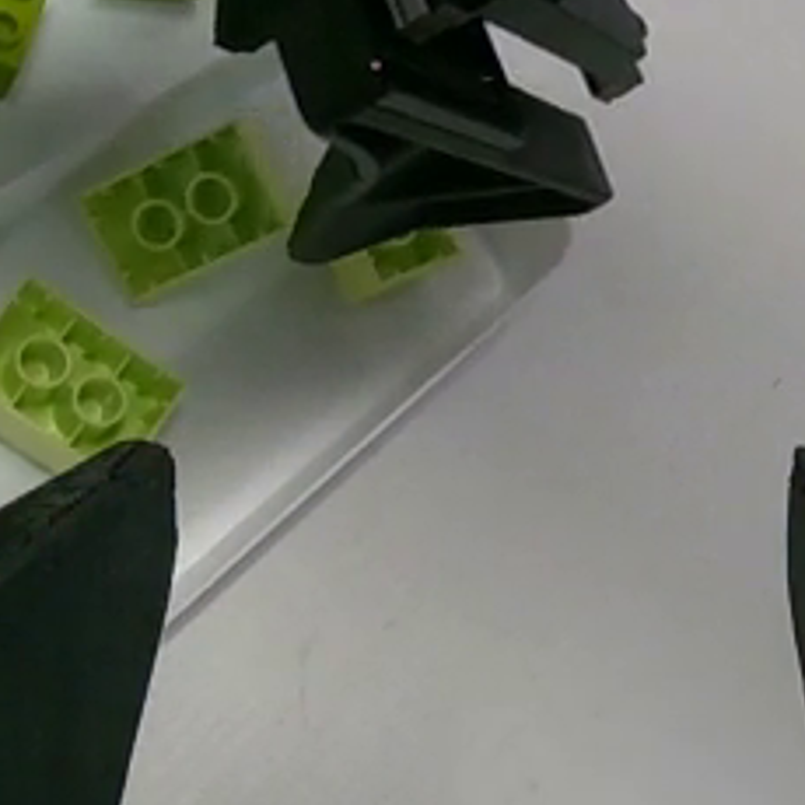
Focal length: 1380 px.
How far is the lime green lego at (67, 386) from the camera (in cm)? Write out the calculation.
Real size ~ 3.5 cm
Endpoints: (21, 454), (104, 333)
Size in pixels = sqrt((104 - 21)**2 + (454 - 333)**2) = 147 px
Depth = focal length * real size / size in pixels = 1380 * 3.5 / 147 = 32.9 cm
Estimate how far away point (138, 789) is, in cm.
33.1
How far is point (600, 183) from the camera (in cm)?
29.7
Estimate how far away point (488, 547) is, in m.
0.404
